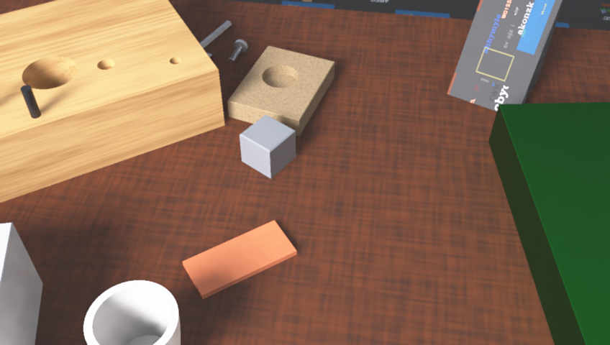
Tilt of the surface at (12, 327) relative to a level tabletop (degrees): 90
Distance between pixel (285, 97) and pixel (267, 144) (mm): 66
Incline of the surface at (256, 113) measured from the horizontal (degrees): 89
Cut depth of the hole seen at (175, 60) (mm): 5
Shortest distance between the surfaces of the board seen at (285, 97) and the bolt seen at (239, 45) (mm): 22
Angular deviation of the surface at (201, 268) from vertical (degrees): 90
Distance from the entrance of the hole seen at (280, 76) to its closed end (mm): 9
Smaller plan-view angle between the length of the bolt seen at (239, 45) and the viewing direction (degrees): 19
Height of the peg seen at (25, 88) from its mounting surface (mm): 23
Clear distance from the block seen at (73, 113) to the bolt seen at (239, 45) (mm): 33
